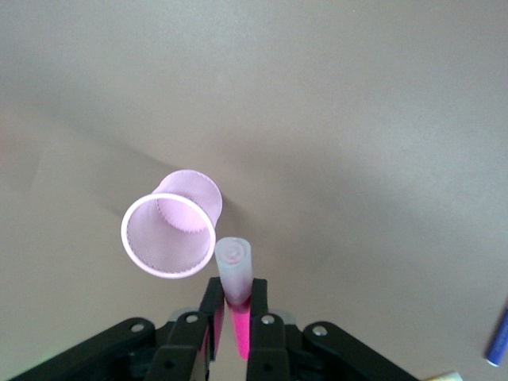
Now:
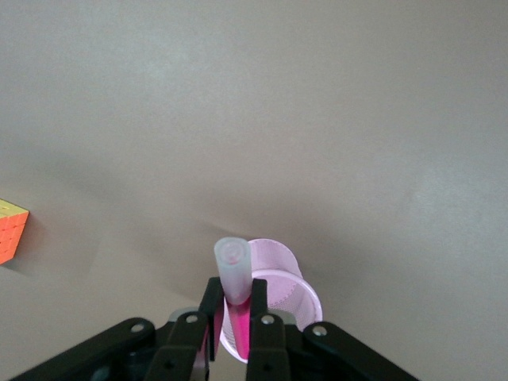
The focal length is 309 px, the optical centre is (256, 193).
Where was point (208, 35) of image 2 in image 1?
out of view
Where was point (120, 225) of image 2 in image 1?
[61, 146]
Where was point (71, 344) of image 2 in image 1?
[24, 247]
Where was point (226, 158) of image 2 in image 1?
[159, 89]
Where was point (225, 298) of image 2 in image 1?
on the gripper
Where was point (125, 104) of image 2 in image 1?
[59, 24]
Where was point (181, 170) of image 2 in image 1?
[116, 97]
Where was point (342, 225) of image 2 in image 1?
[268, 165]
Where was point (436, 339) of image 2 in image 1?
[348, 276]
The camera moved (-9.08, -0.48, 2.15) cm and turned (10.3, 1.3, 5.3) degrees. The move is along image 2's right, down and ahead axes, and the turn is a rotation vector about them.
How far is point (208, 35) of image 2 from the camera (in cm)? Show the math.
Same point in image 1: out of view, so can't triangulate
Depth by eye ≈ 30.8 cm
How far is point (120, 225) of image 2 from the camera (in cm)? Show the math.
Same point in image 1: (61, 146)
Lens distortion: small
Corrected for the turn = (61, 146) rotated by (-10.3, -1.3, -5.3) degrees = (51, 220)
Shift in x = 51 - 120 = -69 px
Pixels from centre = 51 - 256 = -205 px
Depth = (focal length × move right - pixels from centre × move ahead) / shift = (309 × (-9.08) - (-205) × 2.15) / (-69) = (-2805.72 - (-440.75)) / (-69) = -2364.97 / (-69) = 34.3 cm
